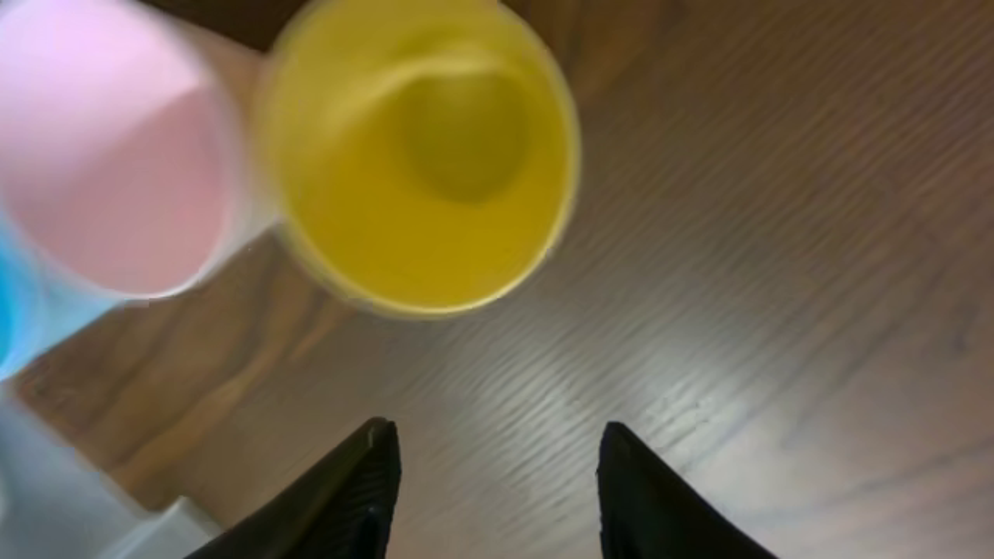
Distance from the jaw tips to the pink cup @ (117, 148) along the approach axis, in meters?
0.056 meters
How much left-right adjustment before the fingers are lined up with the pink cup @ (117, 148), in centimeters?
9.5 centimeters to the left
